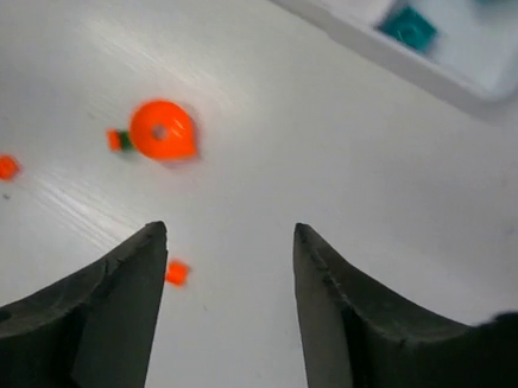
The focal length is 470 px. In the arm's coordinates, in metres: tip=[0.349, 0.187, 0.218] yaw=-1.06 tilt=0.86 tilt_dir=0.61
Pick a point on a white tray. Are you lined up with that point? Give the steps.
White tray: pixel (487, 46)
Where the gripper would land if lowered vertically: (271, 195)
Gap right in the image ≈ 0.156 m
Gap up in the image ≈ 0.109 m
Image right, in the arm's axes = (cos(yaw), sin(yaw)) = (cos(-1.06), sin(-1.06)) = (0.489, -0.872)
Image up, in the arm's axes = (-sin(yaw), cos(yaw)) = (0.872, 0.489)
Move = gap right × image right + gap up × image up = 0.156 × (0.489, -0.872) + 0.109 × (0.872, 0.489) = (0.171, -0.083) m
New position = tip + move = (0.349, 0.187) + (0.171, -0.083) = (0.520, 0.104) m
Distance to move = √(0.171² + (-0.083)²) = 0.190 m
Lined up (within 0.02 m)? 0.190 ≥ 0.02, so no
